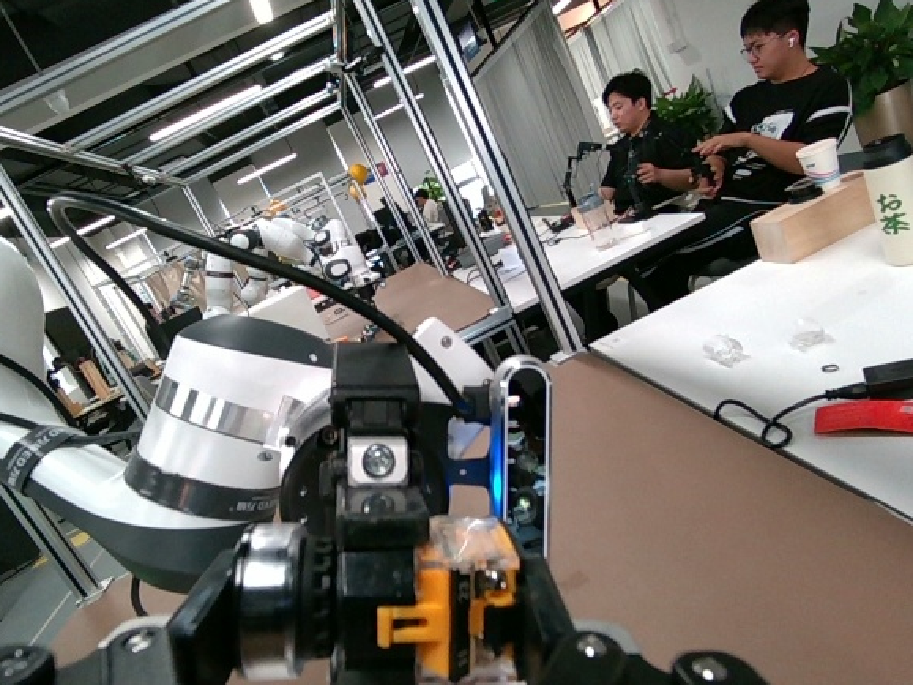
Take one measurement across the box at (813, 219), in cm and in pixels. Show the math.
Actual size ≈ 9.7 cm
Edge pixels: (805, 203), (826, 245)
Apparent size = √((826 − 805)² + (245 − 203)²) = 47 px
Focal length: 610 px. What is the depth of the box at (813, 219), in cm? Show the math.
Depth = focal length × actual size / apparent size = 610 × 9.7 / 47 = 125.9 cm
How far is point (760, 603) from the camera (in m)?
0.533
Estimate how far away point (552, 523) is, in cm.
78.3
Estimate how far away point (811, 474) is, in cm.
64.9
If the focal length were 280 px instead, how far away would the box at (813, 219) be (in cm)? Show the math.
Depth = focal length × actual size / apparent size = 280 × 9.7 / 47 = 57.8 cm
